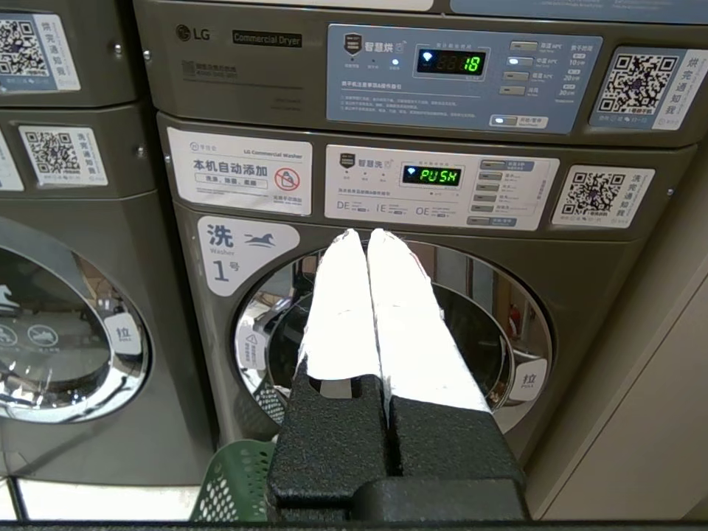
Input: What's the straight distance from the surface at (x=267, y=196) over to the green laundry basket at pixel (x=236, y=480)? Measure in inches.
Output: about 26.1 in
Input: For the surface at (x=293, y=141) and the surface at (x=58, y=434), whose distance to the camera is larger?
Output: the surface at (x=58, y=434)
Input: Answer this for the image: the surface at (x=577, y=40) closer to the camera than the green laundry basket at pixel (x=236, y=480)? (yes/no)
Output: yes
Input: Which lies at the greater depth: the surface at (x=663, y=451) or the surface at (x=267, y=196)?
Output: the surface at (x=663, y=451)
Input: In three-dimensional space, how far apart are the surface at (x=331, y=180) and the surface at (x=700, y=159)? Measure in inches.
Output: about 19.0 in
